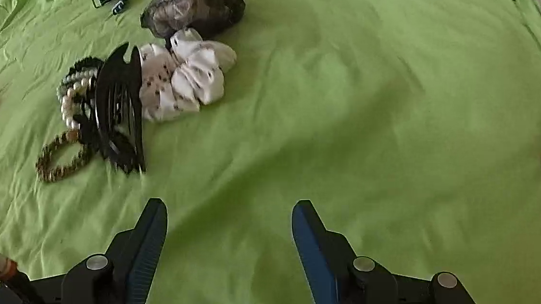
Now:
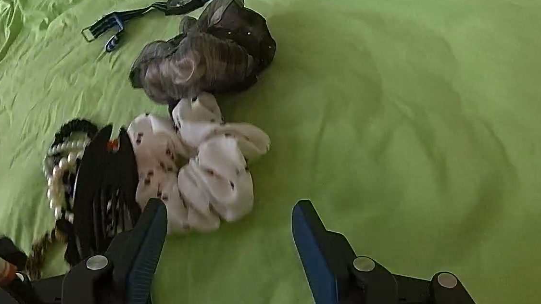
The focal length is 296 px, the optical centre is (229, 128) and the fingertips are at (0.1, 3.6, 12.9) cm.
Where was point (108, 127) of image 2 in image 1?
[125, 45]
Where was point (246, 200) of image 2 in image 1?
[219, 87]
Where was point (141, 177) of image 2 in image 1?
[144, 81]
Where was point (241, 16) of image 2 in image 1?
out of view
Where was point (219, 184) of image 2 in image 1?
[201, 75]
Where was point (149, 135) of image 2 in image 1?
[152, 56]
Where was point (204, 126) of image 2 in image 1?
[193, 43]
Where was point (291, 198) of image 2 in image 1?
[249, 91]
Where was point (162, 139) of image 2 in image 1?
[161, 59]
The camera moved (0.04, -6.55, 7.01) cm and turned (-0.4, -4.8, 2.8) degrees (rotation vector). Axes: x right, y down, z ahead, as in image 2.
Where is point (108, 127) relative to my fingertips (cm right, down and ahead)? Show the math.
Match in image 1: (125, 45)
Lens distortion: too large to triangulate
Depth ~ 16.1 cm
Right of the camera ~ -7.0 cm
Down from the camera ~ -0.1 cm
From the fingertips = (right, down, depth) - fingertips = (-7.0, -0.1, 16.1) - (0.1, 3.6, 12.9) = (-7.1, -3.7, 3.2) cm
Between the fingers? no
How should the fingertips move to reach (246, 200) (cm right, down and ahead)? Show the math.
Match in image 1: (219, 87)
Lens distortion: small
Corrected for the turn = (219, 87) rotated by (0.4, 4.8, -2.8) degrees = (242, 85)
Disparity in y = 85 - 200 = -115 px
Pixels from centre = 85 - 128 = -43 px
Depth = (focal length * move down - pixels from centre * move ahead) / disparity = (296 * (-6.55) - (-43) * 7.01) / (-115) = (-1938.8 - (-301.43)) / (-115) = -1637.37 / (-115) = 14.2 cm
Right of the camera = (x - centre x) * depth / focal length = (246 - 229) * 14.2 / 296 = 0.8 cm
Down from the camera = (y - centre y) * depth / focal length = (200 - 128) * 14.2 / 296 = 3.5 cm
From the fingertips = (right, down, depth) - fingertips = (0.8, 3.5, 14.2) - (0.1, 3.6, 12.9) = (0.7, -0.1, 1.3) cm
Between the fingers? maybe
